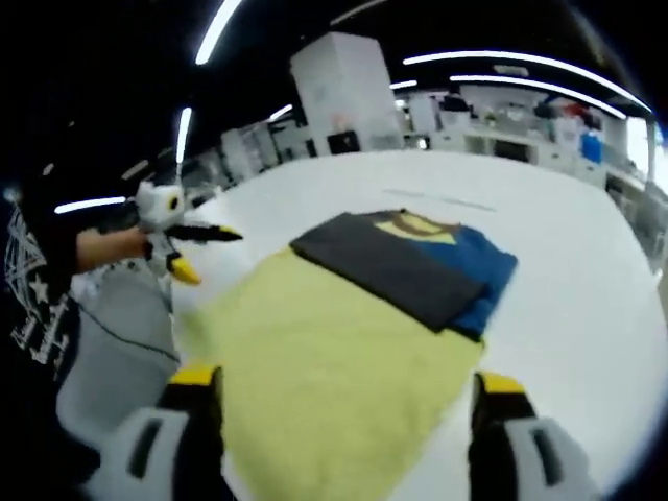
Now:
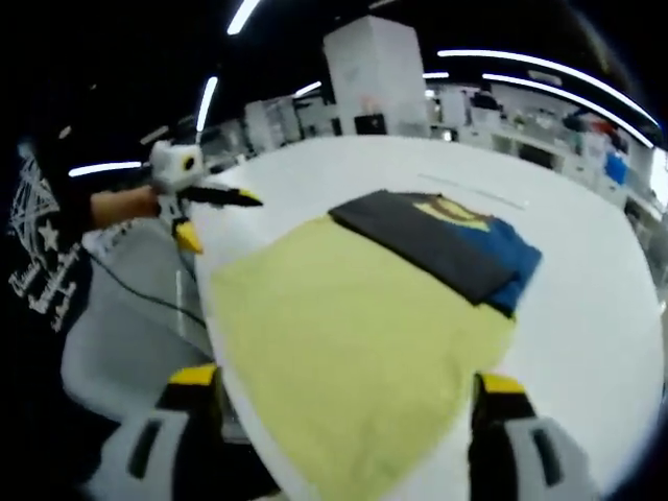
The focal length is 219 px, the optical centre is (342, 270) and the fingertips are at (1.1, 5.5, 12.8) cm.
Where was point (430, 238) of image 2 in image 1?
[390, 261]
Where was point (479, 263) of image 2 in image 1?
[442, 283]
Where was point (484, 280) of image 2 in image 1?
[447, 302]
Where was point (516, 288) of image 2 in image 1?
[486, 305]
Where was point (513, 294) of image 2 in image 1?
[482, 314]
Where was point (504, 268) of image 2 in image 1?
[472, 283]
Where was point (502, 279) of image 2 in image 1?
[468, 297]
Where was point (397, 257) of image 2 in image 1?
[354, 286]
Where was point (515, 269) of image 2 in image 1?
[485, 281]
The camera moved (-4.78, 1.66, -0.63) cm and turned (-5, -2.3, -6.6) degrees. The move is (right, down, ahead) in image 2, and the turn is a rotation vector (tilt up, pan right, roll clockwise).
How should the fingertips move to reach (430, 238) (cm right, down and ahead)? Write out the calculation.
Match in image 1: (390, 261)
Lens distortion: too large to triangulate
Estimated depth ~ 29.3 cm
Right of the camera ~ 12.5 cm
Down from the camera ~ -4.6 cm
From the fingertips = (right, down, depth) - fingertips = (12.5, -4.6, 29.3) - (1.1, 5.5, 12.8) = (11.4, -10.1, 16.5) cm
If I closed now, would that point be between the fingertips? no
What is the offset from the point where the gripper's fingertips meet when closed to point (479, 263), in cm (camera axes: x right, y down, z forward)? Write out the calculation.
Match in image 1: (442, 283)
Lens distortion: too large to triangulate
Estimated depth ~ 23.6 cm
Right of the camera ~ 17.1 cm
Down from the camera ~ -0.9 cm
From the fingertips = (right, down, depth) - fingertips = (17.1, -0.9, 23.6) - (1.1, 5.5, 12.8) = (16.0, -6.4, 10.8) cm
If I closed now, would that point be between the fingertips? no
